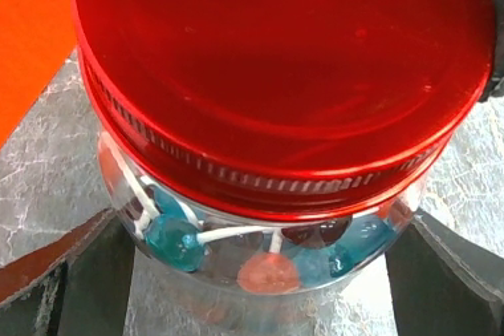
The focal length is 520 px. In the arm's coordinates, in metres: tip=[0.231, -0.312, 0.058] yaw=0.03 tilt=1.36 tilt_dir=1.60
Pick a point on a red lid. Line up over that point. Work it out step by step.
Red lid: pixel (285, 13)
Spot straight below the gripper: (263, 210)
Gap right in the image ≈ 0.002 m
Gap up in the image ≈ -0.004 m
Image right, in the arm's axes = (cos(yaw), sin(yaw)) = (cos(0.03), sin(0.03)) = (1.000, 0.030)
Image up, in the arm's axes = (-sin(yaw), cos(yaw)) = (-0.030, 1.000)
Move = gap right · image right + gap up · image up = 0.002 · (1.000, 0.030) + (-0.004) · (-0.030, 1.000) = (0.002, -0.004) m
Target = tip + move = (0.231, -0.312) + (0.002, -0.004) = (0.233, -0.316) m
Distance to move = √(0.002² + (-0.004)²) = 0.004 m
Lined up already (within 0.02 m)? 0.004 < 0.02, so yes
